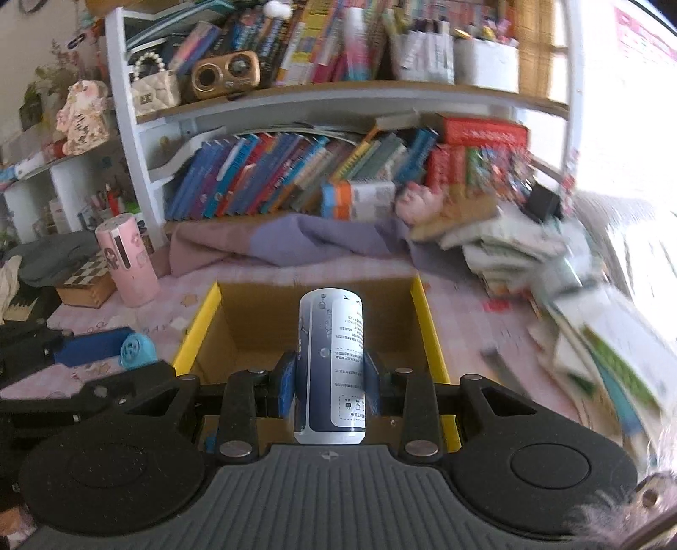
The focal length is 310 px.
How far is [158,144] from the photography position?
66.7 centimetres

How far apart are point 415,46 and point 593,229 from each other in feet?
2.22

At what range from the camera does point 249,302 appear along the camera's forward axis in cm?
36.9

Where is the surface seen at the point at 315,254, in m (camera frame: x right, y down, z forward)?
(-0.023, -0.052, 0.599)

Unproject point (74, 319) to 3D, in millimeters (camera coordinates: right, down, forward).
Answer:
(-528, 79, 499)

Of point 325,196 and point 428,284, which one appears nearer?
point 428,284

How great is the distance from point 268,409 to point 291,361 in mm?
31

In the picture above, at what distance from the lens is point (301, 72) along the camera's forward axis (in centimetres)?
53.3

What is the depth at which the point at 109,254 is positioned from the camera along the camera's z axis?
45.7 centimetres

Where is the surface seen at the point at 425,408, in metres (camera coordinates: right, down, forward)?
(0.025, 0.032, 0.072)

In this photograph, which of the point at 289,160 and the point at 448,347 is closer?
the point at 448,347

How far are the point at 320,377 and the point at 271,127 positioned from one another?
659 millimetres

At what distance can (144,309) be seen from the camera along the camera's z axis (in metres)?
0.52

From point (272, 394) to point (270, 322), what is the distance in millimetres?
296

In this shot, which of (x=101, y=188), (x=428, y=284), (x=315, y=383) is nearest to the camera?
(x=315, y=383)

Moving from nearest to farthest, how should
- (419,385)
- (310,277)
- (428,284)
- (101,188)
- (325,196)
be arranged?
(419,385) → (428,284) → (310,277) → (325,196) → (101,188)

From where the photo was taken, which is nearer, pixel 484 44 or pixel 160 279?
pixel 484 44

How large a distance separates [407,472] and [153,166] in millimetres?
815

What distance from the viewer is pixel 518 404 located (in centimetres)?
6.6

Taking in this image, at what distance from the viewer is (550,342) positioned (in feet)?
1.19

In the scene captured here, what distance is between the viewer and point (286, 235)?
23.34 inches

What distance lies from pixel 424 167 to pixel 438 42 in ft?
0.93

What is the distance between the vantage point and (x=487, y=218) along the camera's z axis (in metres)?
0.50
